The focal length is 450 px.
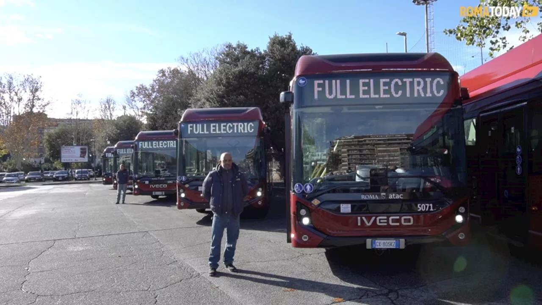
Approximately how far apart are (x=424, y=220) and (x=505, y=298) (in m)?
1.30

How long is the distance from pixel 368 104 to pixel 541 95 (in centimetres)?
238

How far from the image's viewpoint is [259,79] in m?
22.7

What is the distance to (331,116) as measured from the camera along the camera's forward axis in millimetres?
6309

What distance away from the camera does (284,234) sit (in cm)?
1027

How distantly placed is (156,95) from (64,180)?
68.1 ft

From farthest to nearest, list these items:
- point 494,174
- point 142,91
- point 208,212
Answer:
point 142,91 → point 208,212 → point 494,174

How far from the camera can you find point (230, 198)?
6750 mm

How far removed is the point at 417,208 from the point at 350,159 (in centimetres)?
109

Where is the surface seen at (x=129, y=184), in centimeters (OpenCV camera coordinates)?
(-865, 198, 2761)

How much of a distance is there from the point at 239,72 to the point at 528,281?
18.3 metres

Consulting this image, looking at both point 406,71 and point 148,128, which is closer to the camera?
point 406,71

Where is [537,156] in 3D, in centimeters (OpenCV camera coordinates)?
(375, 6, 635)

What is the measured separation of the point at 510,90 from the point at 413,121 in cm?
217

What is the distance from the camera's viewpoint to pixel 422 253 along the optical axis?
781 centimetres

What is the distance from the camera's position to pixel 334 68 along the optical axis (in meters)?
6.41

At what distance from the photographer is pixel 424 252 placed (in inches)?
311

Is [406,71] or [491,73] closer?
[406,71]

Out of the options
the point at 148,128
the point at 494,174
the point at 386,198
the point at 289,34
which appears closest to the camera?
the point at 386,198

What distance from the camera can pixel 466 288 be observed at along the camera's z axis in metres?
5.77

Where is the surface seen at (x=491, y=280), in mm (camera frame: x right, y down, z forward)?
(2997, 1736, 6148)

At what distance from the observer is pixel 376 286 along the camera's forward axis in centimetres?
594

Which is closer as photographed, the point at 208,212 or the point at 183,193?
the point at 183,193
